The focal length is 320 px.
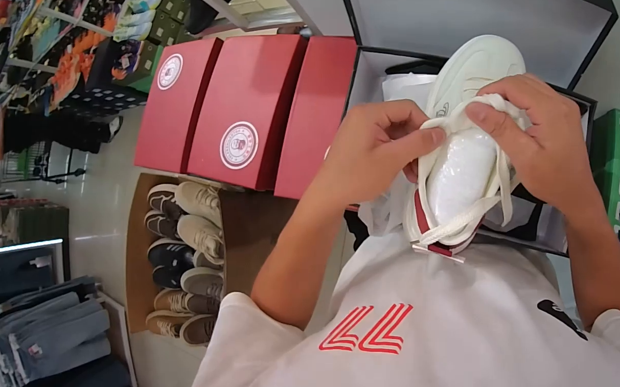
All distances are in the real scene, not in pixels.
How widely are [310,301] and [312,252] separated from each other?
71 millimetres

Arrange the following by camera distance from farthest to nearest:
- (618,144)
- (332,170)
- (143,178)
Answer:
1. (143,178)
2. (618,144)
3. (332,170)

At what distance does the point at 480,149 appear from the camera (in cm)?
24.4

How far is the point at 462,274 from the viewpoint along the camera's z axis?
271mm

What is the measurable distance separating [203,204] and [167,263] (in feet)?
1.294

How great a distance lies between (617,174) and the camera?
41.0 centimetres

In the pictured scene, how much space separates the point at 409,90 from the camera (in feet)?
1.238

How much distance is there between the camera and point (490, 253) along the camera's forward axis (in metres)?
0.313

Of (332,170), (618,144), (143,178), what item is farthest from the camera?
(143,178)

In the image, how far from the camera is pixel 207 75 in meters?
0.683

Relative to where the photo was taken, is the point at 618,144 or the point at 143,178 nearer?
the point at 618,144

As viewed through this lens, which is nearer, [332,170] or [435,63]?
[332,170]

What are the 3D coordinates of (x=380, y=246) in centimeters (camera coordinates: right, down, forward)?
(10.3, 7.8, 44.9)

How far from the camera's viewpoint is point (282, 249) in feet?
1.104

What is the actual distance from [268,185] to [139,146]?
416 mm

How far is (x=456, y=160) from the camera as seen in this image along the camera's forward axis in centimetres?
25.8

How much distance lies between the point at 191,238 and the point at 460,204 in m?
0.973

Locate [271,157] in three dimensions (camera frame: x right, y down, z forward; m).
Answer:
(-0.077, -0.072, 0.619)

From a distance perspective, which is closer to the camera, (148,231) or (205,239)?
(205,239)

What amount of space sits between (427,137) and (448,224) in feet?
0.256

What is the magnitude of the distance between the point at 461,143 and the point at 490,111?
48mm

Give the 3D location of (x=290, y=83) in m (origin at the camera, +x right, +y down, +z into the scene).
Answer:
(-0.045, -0.218, 0.598)

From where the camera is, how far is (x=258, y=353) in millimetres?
293
